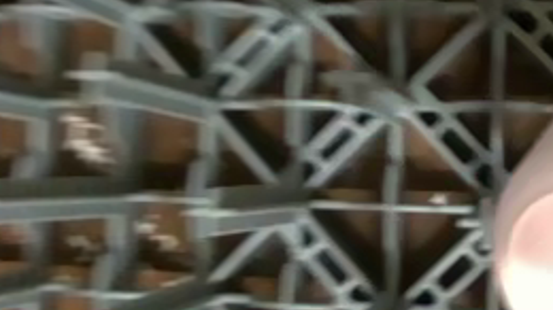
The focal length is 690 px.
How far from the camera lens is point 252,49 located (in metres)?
0.275

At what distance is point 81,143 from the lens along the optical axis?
31.1 centimetres

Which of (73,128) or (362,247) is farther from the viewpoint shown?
(73,128)

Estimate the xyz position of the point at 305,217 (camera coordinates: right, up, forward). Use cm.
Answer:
(1.2, -2.3, 26.2)

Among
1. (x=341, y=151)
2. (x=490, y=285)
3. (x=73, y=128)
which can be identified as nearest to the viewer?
(x=490, y=285)

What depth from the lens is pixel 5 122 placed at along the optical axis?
12.66 inches

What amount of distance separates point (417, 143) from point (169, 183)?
0.105 m

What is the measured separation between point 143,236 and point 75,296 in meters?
0.037

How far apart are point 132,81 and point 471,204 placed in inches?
4.84

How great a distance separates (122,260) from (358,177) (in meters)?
0.103

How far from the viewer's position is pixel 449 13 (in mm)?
251

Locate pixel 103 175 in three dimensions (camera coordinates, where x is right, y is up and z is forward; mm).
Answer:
(-69, -8, 303)

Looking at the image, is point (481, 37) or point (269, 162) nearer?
point (481, 37)

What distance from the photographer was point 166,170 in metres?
0.297

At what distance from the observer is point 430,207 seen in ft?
0.815

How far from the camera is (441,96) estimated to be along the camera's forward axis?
0.252m

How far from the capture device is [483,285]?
242mm

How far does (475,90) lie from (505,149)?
25 mm

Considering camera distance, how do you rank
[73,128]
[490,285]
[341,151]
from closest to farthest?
[490,285], [341,151], [73,128]

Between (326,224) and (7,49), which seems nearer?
(326,224)

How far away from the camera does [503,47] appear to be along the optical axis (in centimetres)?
24.2

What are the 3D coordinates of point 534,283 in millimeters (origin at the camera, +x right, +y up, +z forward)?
(62, -31, 158)

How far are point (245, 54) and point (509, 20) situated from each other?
0.102 metres
